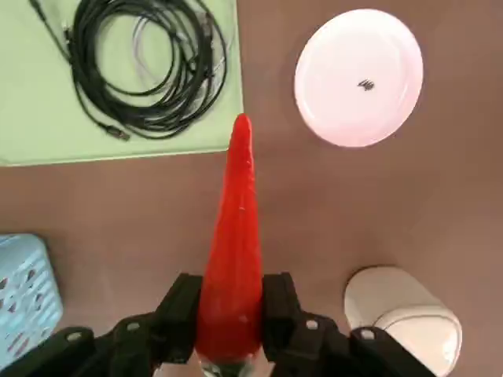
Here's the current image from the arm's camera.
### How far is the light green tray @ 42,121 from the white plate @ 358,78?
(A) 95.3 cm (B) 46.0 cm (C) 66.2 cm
B

